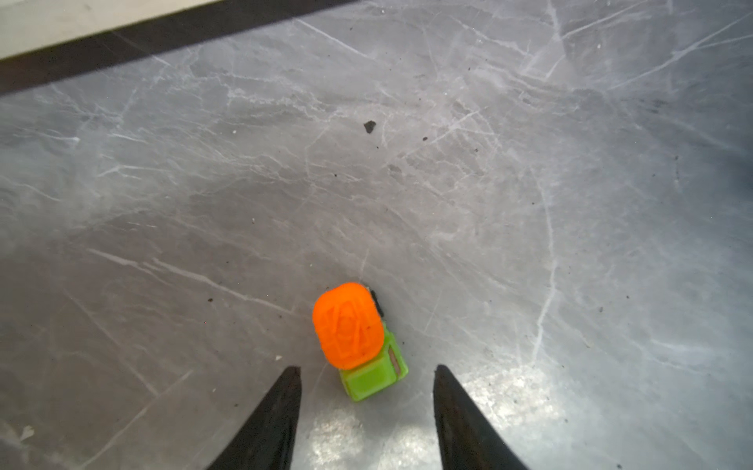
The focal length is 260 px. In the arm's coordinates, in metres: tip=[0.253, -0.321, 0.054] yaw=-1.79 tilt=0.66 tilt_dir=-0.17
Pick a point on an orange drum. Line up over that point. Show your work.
Orange drum: at (350, 325)
Spot straight below the gripper: (365, 372)
Offset right in the image ≈ -0.006 m
Offset up in the image ≈ 0.018 m
Image right, in the arm's axes = (cos(yaw), sin(yaw)) = (cos(-1.79), sin(-1.79)) = (-0.217, -0.976)
Image up, in the arm's axes = (-sin(yaw), cos(yaw)) = (0.976, -0.217)
Move = offset right × image right + offset up × image up = -0.006 × (-0.217, -0.976) + 0.018 × (0.976, -0.217) = (0.019, 0.002) m
New position = tip + move = (0.253, -0.321) + (0.019, 0.002) = (0.272, -0.319) m
Distance to move = √(0.019² + 0.002²) = 0.019 m
Lined up to begin with (within 0.02 m)? 0.019 < 0.02, so yes
